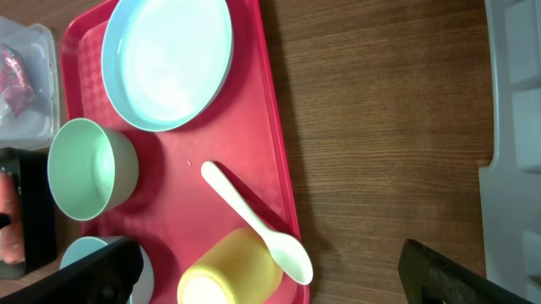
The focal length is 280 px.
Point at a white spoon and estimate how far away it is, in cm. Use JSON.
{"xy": [286, 249], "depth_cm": 24.9}
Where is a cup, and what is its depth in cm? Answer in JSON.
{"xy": [93, 165], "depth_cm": 36.6}
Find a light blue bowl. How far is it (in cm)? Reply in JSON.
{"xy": [167, 50], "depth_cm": 32.5}
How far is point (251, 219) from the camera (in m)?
0.270
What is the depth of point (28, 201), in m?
0.374
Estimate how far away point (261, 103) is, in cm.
28.2
